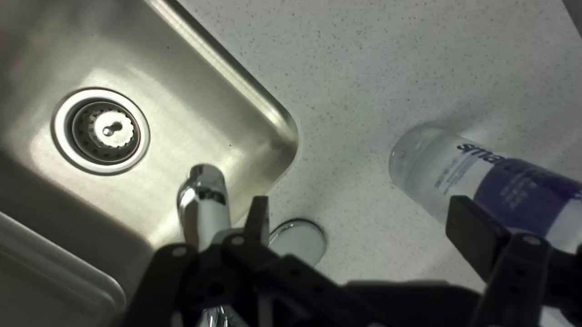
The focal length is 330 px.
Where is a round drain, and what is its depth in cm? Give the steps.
Location: (100, 124)
Edge pixels: (82, 168), (119, 94)
Span in pixels = sqrt((119 - 82)^2 + (168 - 94)^2) = 83 px
True span: about 11.5 cm
Distance = focal length * true span / span in pixels = 330 * 11.5 / 83 = 45.7 cm
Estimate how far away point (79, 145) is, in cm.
44.3
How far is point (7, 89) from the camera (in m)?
0.398
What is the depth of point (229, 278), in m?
0.114
